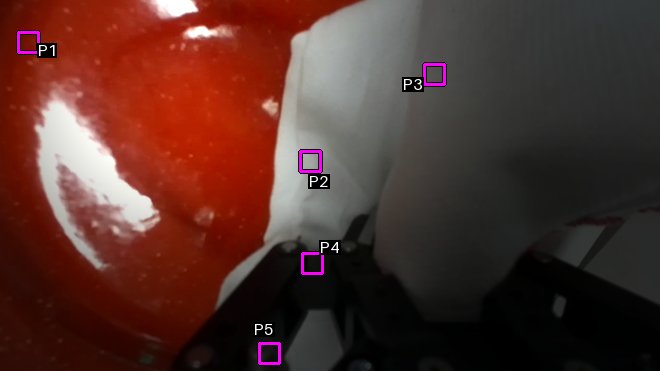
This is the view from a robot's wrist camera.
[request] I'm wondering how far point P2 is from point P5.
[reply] Point P5 and point P2 sit about 82 millimeters from each other.
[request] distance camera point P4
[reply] Point P4 lies at roughly 129 millimeters from the camera.
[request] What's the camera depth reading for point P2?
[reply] The z-distance from the camera to point P2 is 152 millimeters.
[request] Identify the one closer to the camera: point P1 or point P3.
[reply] Checking point P1 against point P3, the one with less depth is point P3.
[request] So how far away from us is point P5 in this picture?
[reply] Point P5 has a depth from the camera of 85 millimeters.
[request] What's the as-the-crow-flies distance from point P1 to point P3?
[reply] In the real scene, point P1 and point P3 are separated by 140 millimeters, point to point.
